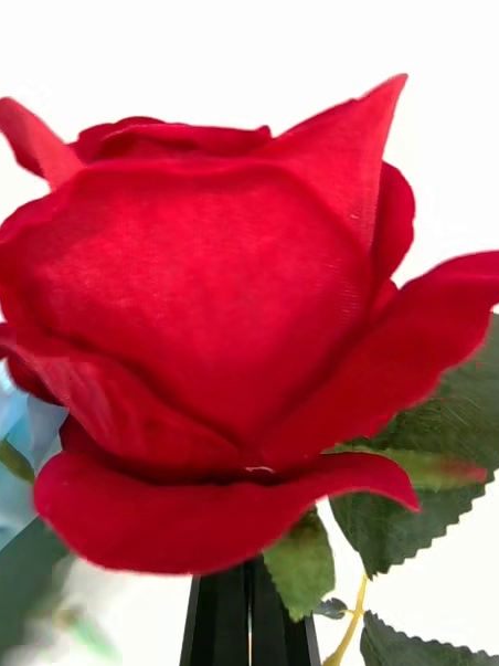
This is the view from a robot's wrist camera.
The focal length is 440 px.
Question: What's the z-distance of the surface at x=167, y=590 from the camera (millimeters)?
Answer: 174

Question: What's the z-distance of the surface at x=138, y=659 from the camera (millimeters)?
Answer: 182

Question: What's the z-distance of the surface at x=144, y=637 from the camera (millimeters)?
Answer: 179

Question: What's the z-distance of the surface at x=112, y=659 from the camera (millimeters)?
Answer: 182

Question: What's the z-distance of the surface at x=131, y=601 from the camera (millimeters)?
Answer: 174

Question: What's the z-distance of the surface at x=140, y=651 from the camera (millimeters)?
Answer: 181

